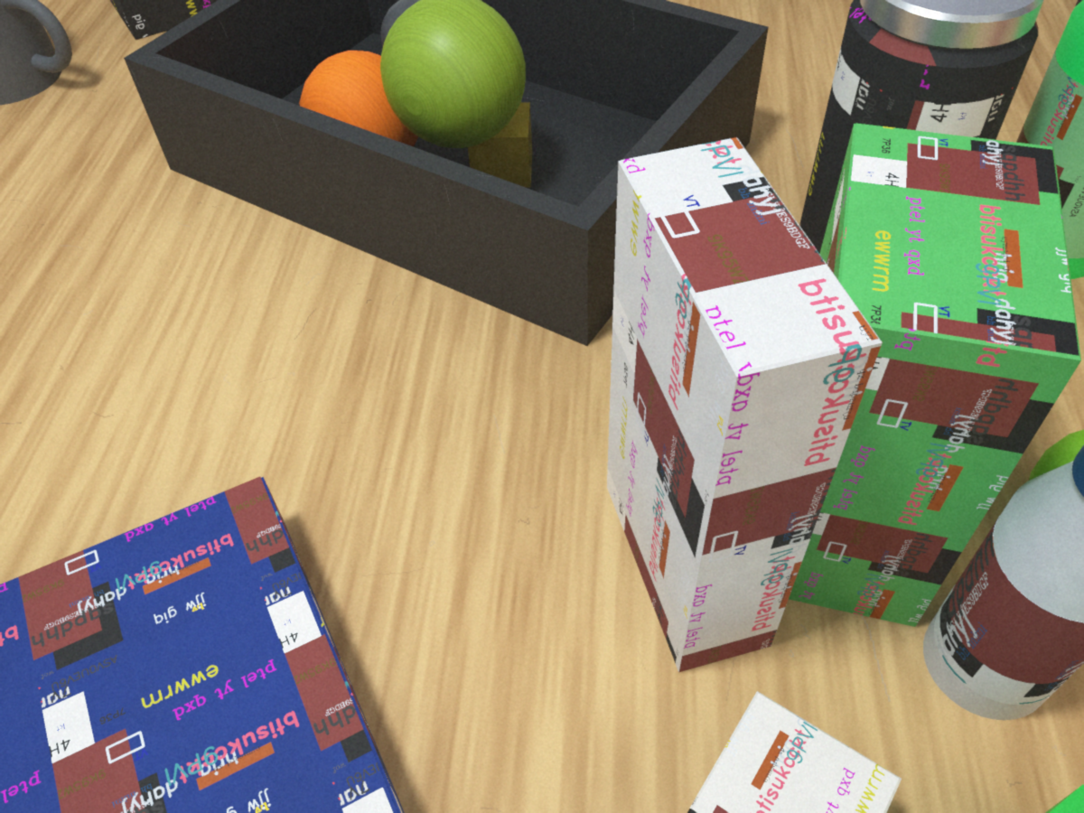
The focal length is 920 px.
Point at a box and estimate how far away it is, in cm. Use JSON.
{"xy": [946, 358], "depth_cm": 25.2}
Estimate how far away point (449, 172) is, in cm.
43.6
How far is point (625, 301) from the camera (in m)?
0.304
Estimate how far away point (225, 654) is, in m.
0.327
